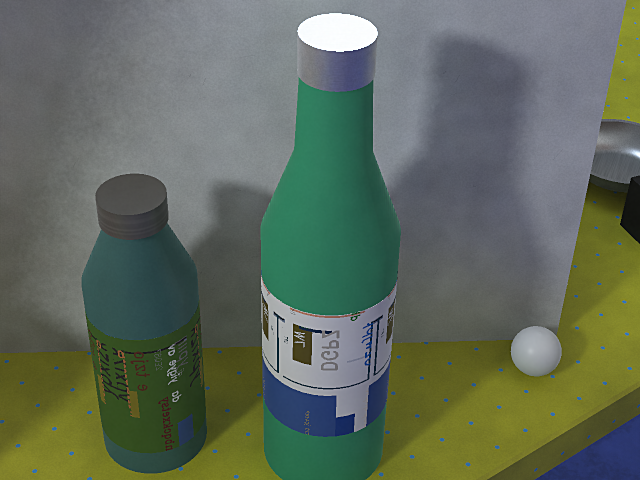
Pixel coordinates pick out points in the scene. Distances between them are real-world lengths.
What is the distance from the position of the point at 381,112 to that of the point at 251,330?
0.499ft

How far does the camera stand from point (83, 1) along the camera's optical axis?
0.483 m

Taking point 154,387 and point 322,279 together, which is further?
point 154,387

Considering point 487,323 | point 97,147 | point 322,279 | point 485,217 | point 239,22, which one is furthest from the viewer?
point 487,323

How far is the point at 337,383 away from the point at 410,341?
136 millimetres

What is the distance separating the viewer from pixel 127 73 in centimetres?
50.6

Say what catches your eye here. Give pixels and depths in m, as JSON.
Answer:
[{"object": "bottle", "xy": [144, 330], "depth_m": 0.486}]

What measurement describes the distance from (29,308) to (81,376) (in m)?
0.045

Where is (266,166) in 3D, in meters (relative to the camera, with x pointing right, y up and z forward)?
(-0.026, 0.036, 0.542)

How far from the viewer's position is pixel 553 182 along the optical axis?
0.558 metres

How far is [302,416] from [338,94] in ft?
0.532

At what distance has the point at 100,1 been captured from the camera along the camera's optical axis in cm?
48.3

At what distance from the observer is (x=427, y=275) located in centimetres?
59.2

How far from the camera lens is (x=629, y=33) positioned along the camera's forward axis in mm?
916

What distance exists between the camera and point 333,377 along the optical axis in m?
0.489

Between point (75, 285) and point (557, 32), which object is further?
point (75, 285)

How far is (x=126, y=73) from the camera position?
506mm

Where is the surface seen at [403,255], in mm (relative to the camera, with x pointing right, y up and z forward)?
(44, -8, 582)
